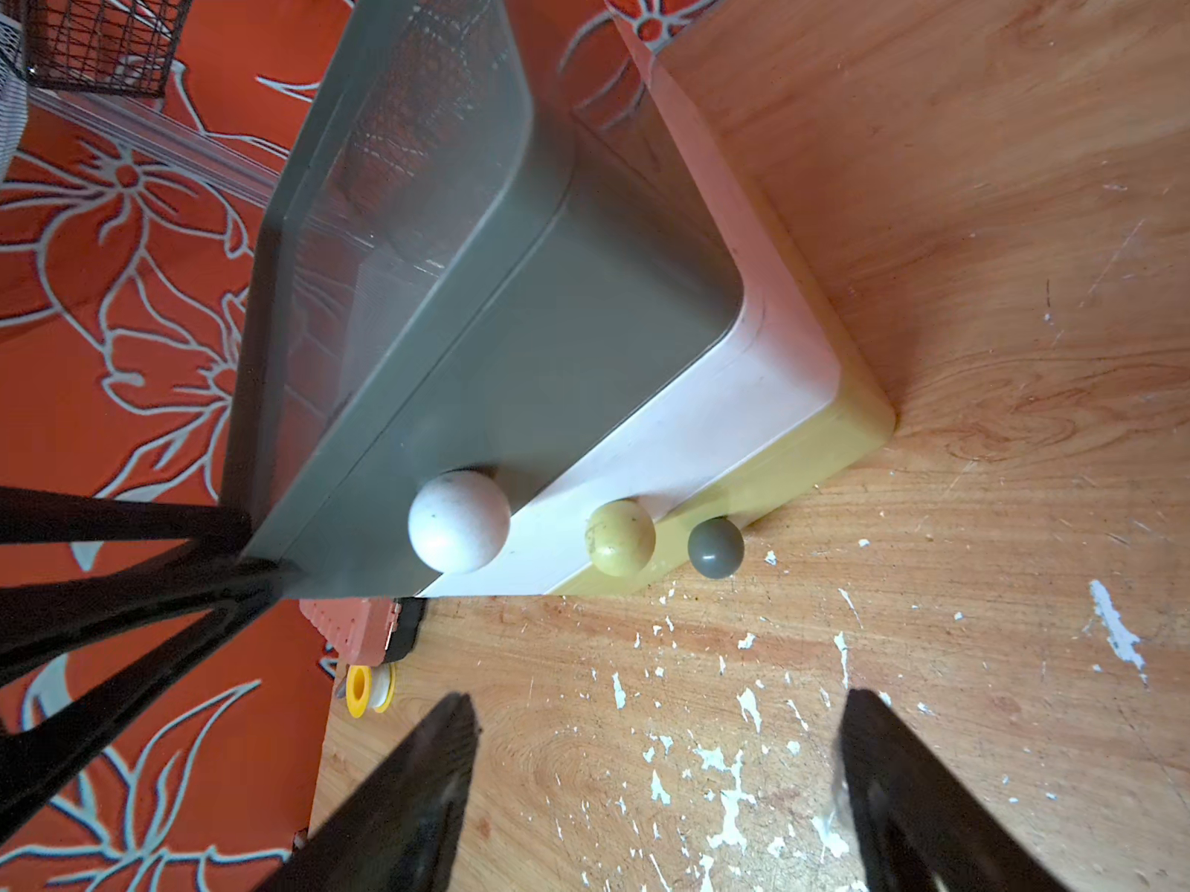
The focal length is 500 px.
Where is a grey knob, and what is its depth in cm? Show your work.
Location: (717, 540)
Edge pixels: (688, 554), (743, 543)
Apparent span = sqrt((743 - 688)^2 + (554 - 543)^2) = 56 px
Physical span ≈ 2.8 cm
Distance from the camera = focal length * physical span / apparent span = 500 * 2.8 / 56 = 25.0 cm
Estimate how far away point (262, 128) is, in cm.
56.2
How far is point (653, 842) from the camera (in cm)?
29.2
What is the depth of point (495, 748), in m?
0.405
